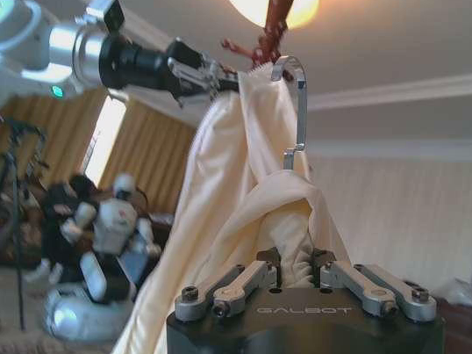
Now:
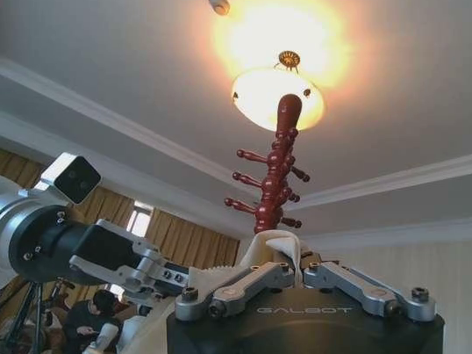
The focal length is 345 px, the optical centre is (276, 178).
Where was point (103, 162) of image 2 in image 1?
hidden
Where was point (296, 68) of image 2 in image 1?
out of view
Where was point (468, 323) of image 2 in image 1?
[417, 233]
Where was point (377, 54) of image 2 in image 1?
out of view
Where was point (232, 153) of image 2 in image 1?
[215, 46]
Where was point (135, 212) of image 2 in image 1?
[109, 98]
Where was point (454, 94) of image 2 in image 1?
[456, 8]
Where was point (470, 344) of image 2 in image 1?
[416, 250]
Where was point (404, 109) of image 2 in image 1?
[401, 18]
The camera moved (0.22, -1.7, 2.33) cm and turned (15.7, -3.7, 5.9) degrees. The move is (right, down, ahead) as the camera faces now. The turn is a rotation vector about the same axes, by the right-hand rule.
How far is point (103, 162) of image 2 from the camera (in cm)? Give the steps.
Same point in image 1: hidden, so can't triangulate
Depth by eye ≈ 421.6 cm
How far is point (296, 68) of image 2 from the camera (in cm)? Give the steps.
Same point in image 1: out of view, so can't triangulate
Depth by eye ≈ 228.1 cm
